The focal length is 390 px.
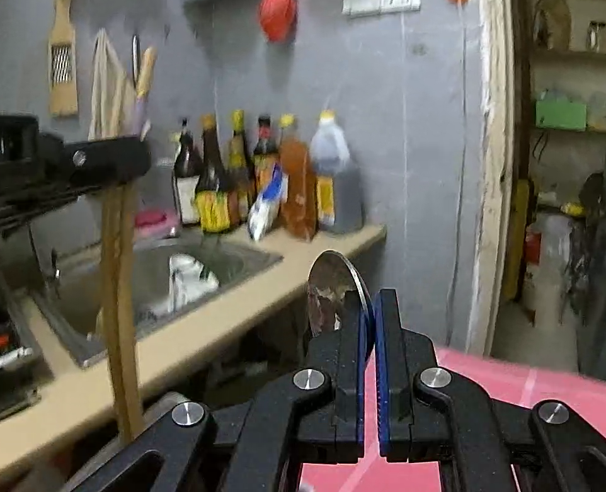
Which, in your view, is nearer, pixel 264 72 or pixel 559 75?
pixel 264 72

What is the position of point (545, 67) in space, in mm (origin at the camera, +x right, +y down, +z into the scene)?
(1166, -858, 1470)

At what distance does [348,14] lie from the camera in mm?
700

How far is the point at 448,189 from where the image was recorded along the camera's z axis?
711 millimetres

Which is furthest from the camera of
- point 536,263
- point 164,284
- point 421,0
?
point 536,263

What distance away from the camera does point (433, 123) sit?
68.0 centimetres

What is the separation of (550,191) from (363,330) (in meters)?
1.981

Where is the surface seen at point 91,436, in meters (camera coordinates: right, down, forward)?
(-0.248, 0.221, 0.355)

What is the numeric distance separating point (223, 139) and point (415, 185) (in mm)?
560

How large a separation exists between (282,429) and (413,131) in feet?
2.390

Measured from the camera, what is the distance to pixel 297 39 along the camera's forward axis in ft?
2.621

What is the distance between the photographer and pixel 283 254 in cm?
73.7

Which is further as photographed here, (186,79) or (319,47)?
(186,79)

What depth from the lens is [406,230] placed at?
79.6 cm

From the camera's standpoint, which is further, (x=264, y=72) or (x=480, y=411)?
(x=264, y=72)

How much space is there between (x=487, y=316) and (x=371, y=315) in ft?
2.527

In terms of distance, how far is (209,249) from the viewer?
0.794m

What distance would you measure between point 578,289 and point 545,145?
2.426 feet

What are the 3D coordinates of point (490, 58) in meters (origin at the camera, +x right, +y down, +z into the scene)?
(0.330, -0.335, 0.576)

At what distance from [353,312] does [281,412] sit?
0.135 ft

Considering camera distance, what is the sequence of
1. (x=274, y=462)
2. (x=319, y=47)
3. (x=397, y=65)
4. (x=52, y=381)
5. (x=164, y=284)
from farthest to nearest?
(x=164, y=284), (x=319, y=47), (x=397, y=65), (x=52, y=381), (x=274, y=462)

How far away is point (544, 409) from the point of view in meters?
0.063

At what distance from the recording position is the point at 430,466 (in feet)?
0.870
